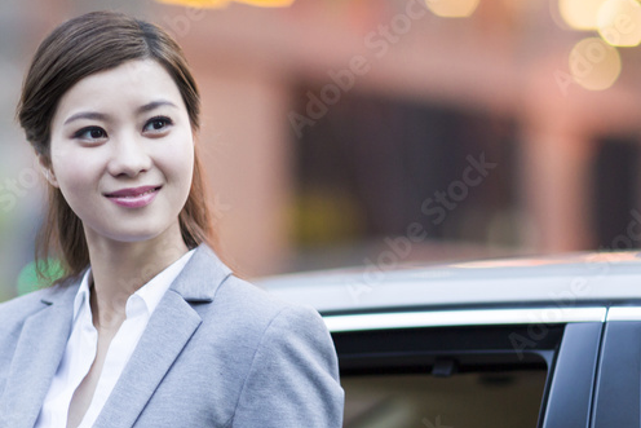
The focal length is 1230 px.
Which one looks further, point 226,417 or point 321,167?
point 321,167

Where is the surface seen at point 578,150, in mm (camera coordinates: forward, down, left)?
(27700, -1406, -5750)

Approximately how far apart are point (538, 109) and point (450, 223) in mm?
3363

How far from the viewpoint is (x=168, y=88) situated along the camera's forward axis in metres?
1.67

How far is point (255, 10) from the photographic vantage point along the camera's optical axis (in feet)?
68.5

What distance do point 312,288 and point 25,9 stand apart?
17.7m

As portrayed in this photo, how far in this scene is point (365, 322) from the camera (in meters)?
1.99

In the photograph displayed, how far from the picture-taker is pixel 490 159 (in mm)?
25962

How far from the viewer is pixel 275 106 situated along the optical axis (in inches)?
838

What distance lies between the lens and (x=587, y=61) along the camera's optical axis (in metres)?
27.6

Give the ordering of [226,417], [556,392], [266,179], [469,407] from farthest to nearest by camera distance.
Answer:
1. [266,179]
2. [469,407]
3. [556,392]
4. [226,417]

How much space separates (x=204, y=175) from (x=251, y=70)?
751 inches

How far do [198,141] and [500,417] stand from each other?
1.59 meters

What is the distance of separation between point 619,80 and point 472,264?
2745 cm

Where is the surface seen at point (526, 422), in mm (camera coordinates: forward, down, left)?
(3160, 536, -531)

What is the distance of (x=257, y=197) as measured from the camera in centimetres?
2085

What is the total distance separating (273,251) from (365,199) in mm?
3019

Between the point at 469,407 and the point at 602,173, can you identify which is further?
the point at 602,173

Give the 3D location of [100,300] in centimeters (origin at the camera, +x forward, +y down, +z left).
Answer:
(175, 12, 32)

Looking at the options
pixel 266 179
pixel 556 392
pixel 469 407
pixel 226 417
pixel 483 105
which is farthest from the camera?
pixel 483 105

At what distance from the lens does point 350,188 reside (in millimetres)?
23096

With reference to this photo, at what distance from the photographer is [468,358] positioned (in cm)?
194
